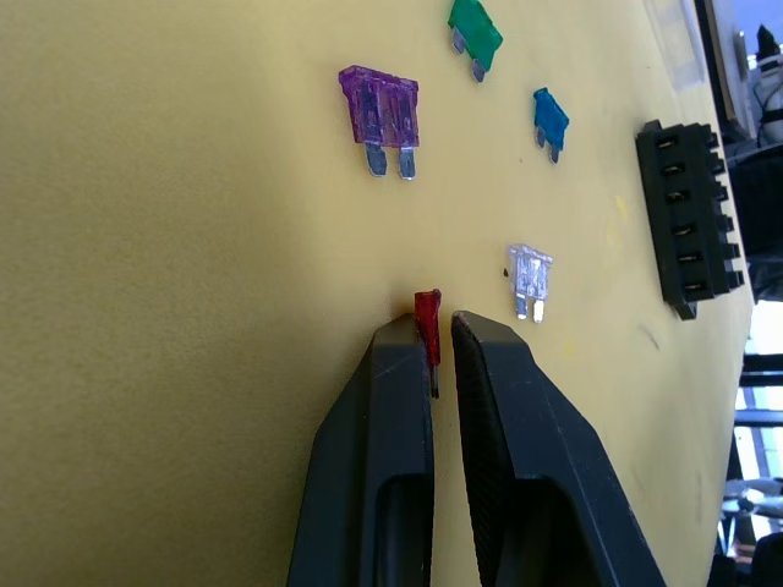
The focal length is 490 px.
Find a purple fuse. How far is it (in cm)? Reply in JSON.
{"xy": [383, 110], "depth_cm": 9.5}
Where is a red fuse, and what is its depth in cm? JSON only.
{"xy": [426, 323], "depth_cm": 9.4}
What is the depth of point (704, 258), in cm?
23.8
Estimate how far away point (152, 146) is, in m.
0.066
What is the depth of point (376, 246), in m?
0.091
